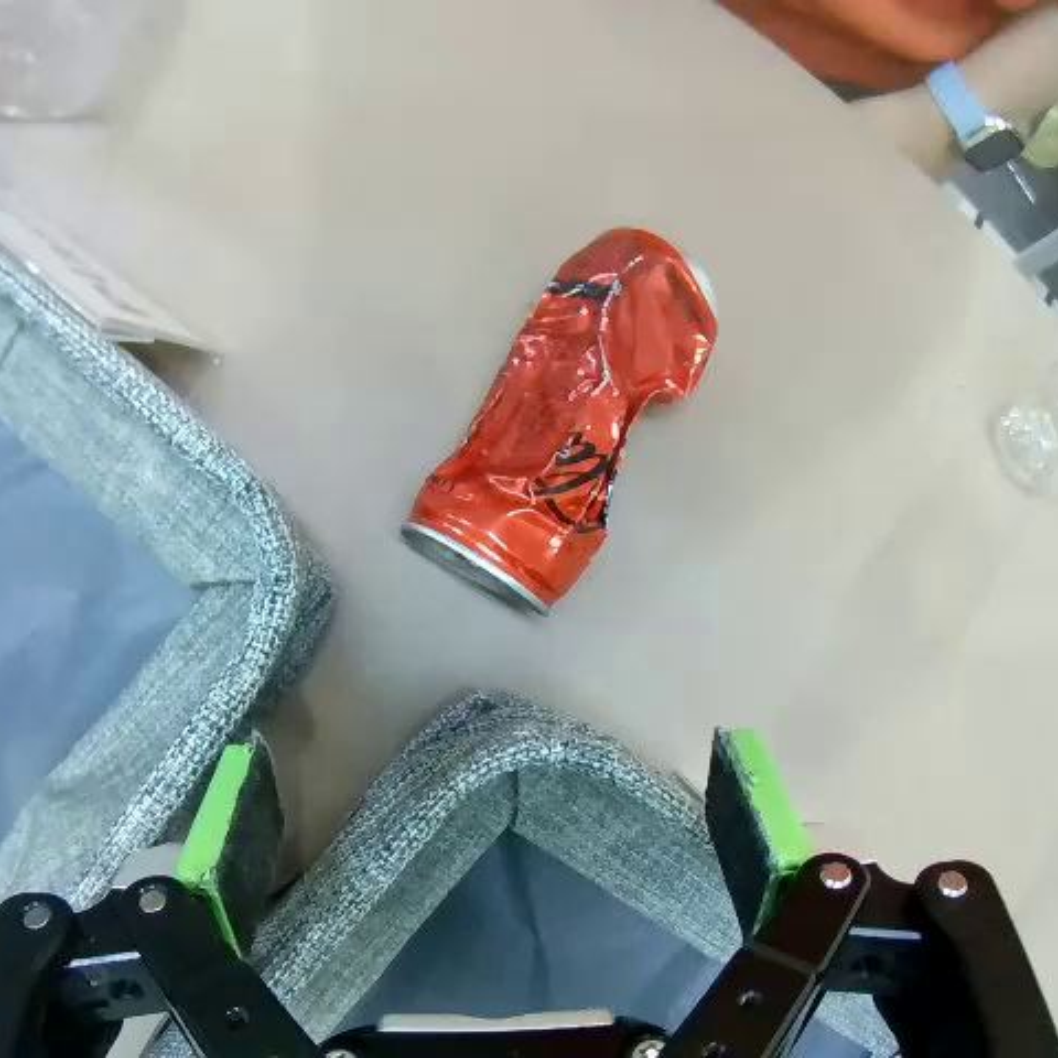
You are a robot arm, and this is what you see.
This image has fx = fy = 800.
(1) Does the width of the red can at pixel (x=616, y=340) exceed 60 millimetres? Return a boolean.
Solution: false
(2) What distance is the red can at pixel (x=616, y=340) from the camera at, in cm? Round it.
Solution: The red can at pixel (x=616, y=340) has a depth from the camera of 24 centimetres.
